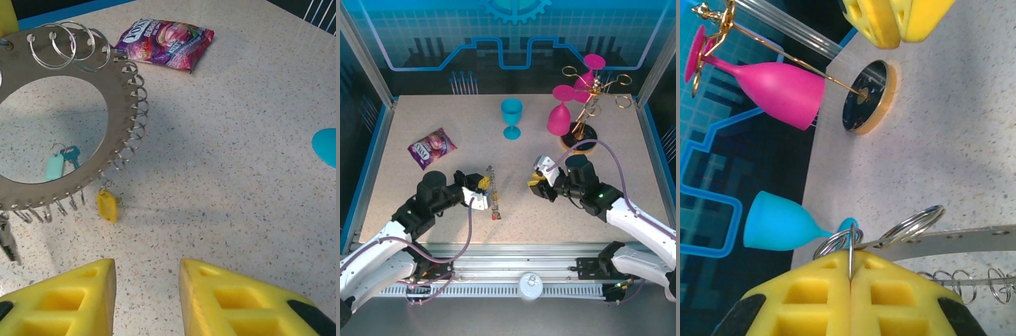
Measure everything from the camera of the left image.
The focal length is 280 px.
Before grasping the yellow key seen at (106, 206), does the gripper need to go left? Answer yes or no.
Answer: Yes
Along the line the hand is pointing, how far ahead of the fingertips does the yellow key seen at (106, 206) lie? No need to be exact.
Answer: 17cm
